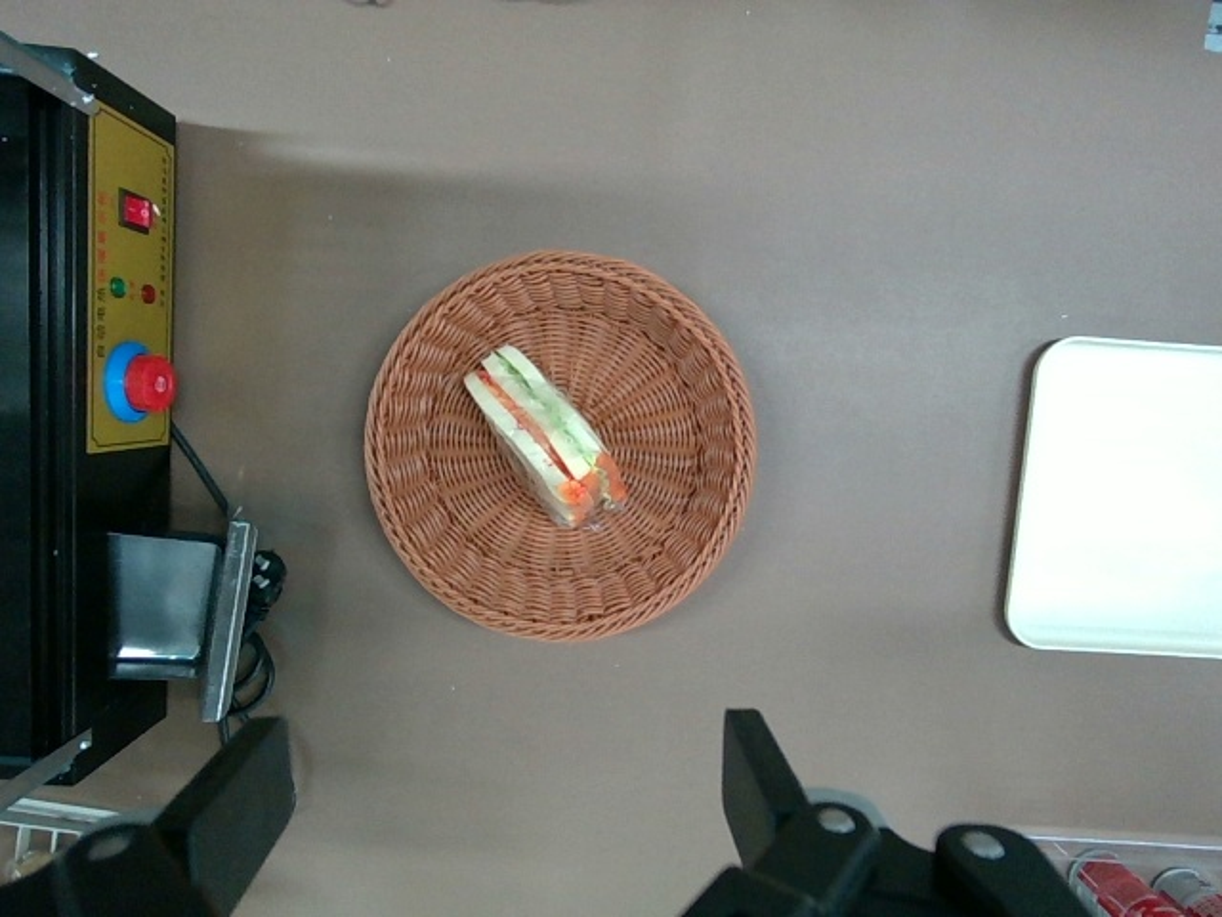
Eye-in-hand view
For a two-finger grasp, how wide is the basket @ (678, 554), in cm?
29.2 cm
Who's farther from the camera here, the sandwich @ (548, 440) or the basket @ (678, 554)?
the basket
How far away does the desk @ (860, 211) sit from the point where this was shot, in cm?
59.8 cm
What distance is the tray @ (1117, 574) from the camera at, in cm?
63.0 cm
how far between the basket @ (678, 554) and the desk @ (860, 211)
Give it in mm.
314 mm
